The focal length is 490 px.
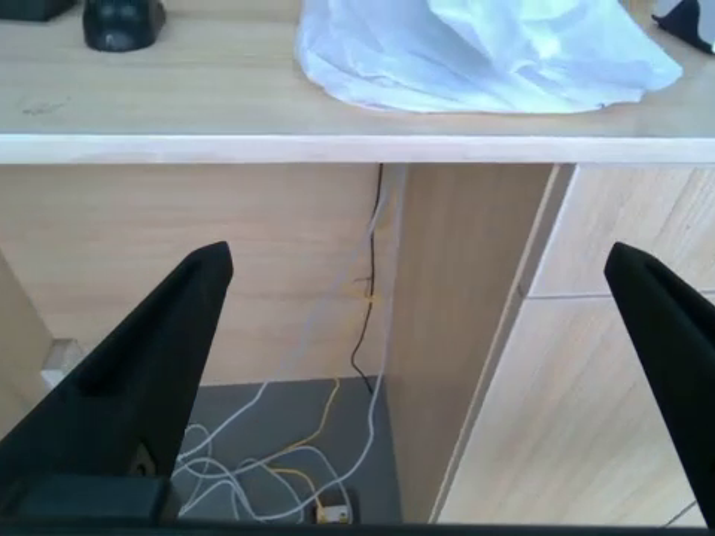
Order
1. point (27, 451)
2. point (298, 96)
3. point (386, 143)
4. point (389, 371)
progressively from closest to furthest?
point (27, 451) < point (386, 143) < point (298, 96) < point (389, 371)

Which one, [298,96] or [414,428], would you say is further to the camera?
[414,428]

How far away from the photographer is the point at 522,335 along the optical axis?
39.8cm

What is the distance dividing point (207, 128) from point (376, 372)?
89.2 centimetres

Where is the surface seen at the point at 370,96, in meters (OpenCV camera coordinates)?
(0.008, -0.102, 0.291)

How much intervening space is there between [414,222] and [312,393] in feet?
1.701

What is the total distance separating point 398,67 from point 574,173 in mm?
124

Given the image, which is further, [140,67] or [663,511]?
[663,511]

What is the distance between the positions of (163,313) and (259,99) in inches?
8.92

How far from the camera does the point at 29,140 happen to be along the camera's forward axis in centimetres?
25.9

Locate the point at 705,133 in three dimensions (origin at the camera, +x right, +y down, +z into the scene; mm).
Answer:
(213, -83, 289)

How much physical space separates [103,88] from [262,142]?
11.6cm

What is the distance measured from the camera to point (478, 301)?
18.12 inches

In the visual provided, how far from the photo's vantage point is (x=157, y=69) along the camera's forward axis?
1.076 feet

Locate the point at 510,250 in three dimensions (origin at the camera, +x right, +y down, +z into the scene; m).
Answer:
(0.121, -0.014, 0.383)

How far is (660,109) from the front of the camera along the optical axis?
31.2 centimetres

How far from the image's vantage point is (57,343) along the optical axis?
37.08 inches

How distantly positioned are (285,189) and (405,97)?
50.9cm

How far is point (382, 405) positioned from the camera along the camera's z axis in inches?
41.34

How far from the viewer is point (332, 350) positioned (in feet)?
3.426

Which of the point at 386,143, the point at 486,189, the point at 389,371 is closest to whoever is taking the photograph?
the point at 386,143

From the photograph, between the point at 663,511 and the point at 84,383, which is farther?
the point at 663,511

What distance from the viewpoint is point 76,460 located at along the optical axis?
0.071 m
